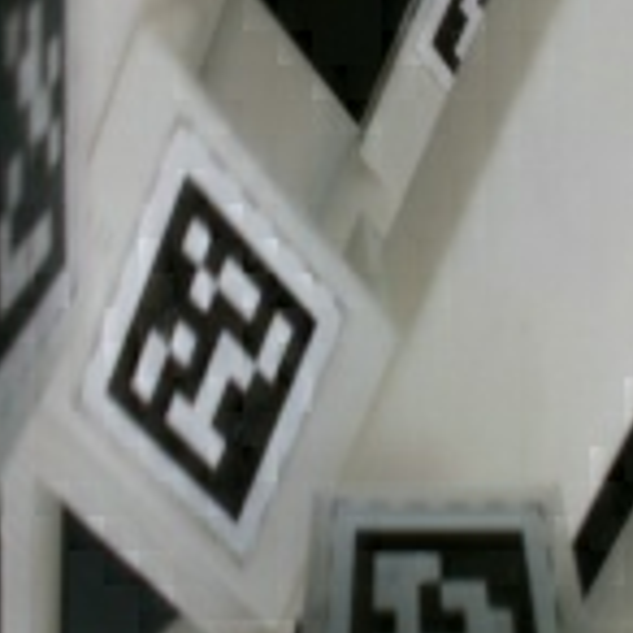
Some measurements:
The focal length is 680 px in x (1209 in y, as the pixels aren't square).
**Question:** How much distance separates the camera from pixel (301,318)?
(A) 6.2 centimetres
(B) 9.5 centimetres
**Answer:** (B)

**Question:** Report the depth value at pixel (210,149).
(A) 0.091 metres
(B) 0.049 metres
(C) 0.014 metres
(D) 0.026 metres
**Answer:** (A)

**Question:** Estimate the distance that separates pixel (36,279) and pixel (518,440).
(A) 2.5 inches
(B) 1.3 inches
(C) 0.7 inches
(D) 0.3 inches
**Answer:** (A)

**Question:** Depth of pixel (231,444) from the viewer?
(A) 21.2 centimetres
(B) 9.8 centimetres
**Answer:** (B)

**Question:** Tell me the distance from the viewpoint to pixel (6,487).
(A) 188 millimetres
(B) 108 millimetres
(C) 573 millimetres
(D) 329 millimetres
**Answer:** (B)

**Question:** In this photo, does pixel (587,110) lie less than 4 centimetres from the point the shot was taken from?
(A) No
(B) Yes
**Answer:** (A)

